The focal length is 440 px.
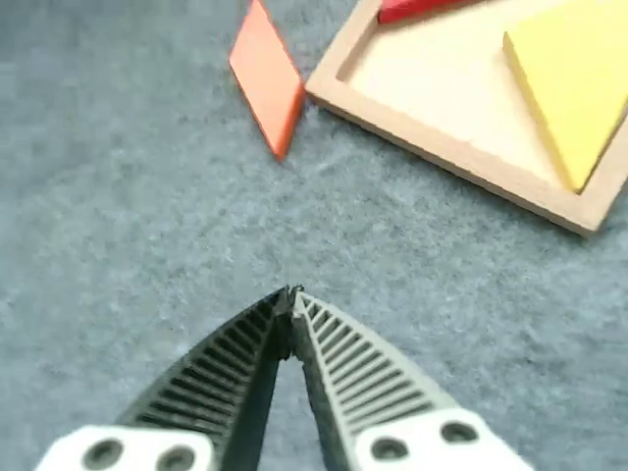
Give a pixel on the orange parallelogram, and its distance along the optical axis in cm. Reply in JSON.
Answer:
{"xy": [268, 76], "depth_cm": 18.9}

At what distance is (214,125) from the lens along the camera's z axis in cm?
20.3

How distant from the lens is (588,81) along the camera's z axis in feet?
0.513

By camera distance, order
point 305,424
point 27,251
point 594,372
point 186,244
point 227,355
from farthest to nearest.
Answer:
point 27,251 → point 186,244 → point 305,424 → point 594,372 → point 227,355

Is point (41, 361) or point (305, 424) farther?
point (41, 361)

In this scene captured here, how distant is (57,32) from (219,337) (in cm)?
22.1

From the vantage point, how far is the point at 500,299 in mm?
156

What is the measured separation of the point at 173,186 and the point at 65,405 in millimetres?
107

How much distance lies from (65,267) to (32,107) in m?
0.090

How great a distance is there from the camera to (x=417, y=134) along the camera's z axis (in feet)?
0.559

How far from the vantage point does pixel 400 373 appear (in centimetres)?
9.1

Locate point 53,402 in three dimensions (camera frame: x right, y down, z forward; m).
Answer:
(-0.114, 0.073, 0.197)

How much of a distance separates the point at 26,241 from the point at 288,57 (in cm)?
15.5

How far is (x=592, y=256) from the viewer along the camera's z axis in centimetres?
15.2

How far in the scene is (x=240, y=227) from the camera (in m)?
0.190

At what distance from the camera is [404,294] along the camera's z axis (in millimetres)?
166

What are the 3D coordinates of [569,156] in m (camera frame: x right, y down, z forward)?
(0.089, -0.028, 0.154)

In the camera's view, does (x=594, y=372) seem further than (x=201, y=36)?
No
